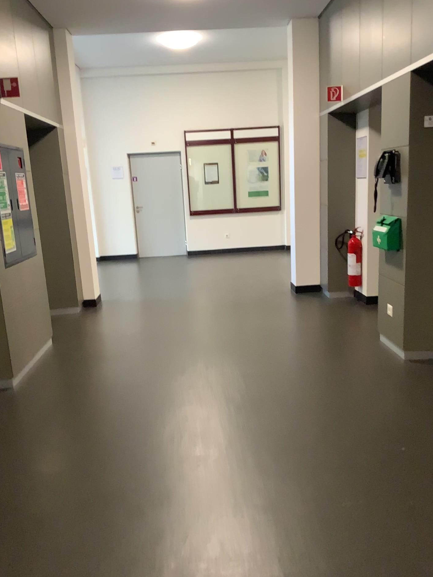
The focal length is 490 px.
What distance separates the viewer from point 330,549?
75.4 inches

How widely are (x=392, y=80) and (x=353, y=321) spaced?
7.48 feet

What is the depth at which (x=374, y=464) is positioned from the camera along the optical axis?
2.45m

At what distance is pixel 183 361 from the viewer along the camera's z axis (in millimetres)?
3985

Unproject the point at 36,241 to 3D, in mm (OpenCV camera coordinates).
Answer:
(-1539, -401, 4190)

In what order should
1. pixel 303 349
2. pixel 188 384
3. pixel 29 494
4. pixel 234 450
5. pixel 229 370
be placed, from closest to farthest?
pixel 29 494
pixel 234 450
pixel 188 384
pixel 229 370
pixel 303 349

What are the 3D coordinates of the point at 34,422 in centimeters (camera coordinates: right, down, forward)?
(-114, 84, 307)

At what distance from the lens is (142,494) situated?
7.57ft

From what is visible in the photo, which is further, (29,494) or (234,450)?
(234,450)

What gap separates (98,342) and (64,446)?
1.85 metres

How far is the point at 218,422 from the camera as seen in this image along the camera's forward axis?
293cm

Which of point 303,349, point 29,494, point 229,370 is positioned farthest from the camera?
point 303,349

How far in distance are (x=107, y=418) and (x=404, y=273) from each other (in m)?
2.30

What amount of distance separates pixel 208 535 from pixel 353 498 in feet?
2.22

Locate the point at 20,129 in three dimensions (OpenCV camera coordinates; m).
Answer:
(-1.56, -1.27, 3.91)

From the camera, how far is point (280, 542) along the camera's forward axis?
196cm

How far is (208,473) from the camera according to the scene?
2.44 meters

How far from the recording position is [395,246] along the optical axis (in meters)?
3.65

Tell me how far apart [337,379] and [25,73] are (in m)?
3.67

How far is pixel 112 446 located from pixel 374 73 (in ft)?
10.8

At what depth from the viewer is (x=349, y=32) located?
4.38 metres

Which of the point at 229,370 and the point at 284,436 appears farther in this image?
the point at 229,370

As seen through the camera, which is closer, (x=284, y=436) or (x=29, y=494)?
(x=29, y=494)
